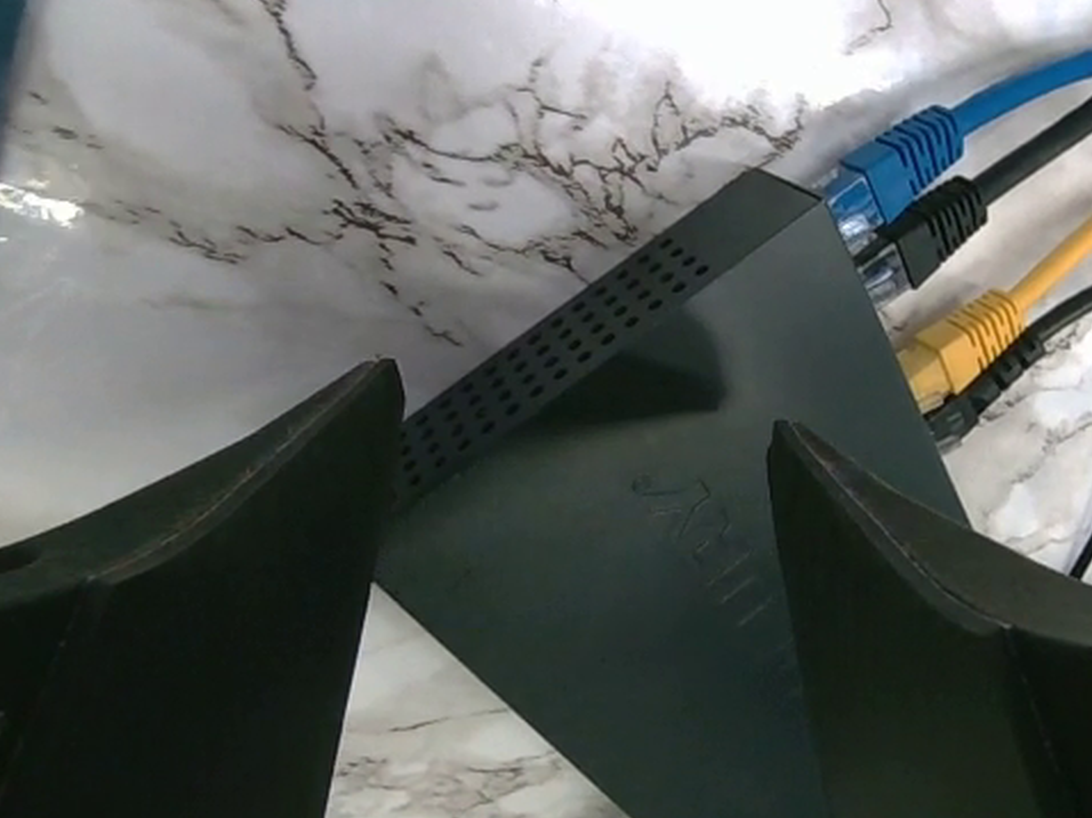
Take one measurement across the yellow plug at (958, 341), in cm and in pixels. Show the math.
True size ≈ 1.4 cm
Endpoints: (944, 318), (979, 372)
Size in the image = √((979 − 944)² + (372 − 318)²) = 64 px
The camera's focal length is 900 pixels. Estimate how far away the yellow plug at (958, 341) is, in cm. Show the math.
Depth = focal length × true size / size in the image = 900 × 1.4 / 64 = 19.7 cm
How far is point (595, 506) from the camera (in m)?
0.159
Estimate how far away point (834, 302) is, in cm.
16.1
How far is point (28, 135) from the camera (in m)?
0.128
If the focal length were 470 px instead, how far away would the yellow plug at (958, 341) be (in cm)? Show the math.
Depth = focal length × true size / size in the image = 470 × 1.4 / 64 = 10.3 cm
